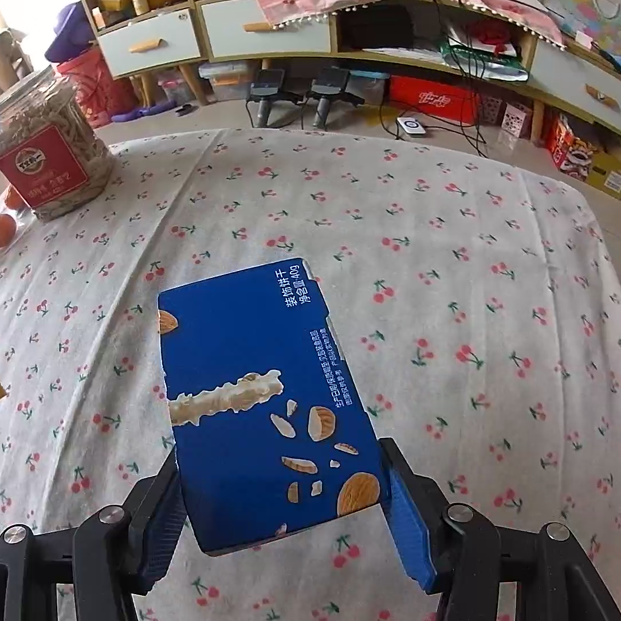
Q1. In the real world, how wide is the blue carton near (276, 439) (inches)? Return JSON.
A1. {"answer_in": 2.3}

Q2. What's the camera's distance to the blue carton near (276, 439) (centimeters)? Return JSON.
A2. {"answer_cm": 10.2}

